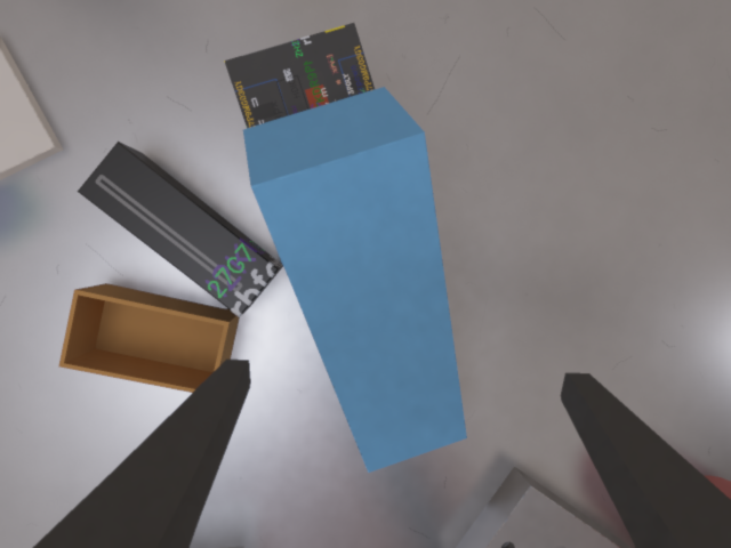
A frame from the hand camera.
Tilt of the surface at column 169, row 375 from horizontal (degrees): 90
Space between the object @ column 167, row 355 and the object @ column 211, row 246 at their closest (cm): 0.5
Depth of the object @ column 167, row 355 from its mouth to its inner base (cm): 3.4
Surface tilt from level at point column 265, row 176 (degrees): 54
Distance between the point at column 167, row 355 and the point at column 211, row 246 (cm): 7.9
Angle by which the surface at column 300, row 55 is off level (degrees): 0
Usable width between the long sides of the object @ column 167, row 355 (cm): 3.5
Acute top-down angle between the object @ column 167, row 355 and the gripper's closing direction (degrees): 11
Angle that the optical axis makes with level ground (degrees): 84
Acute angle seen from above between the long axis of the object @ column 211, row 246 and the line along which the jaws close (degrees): 37
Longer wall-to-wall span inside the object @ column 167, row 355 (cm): 7.3
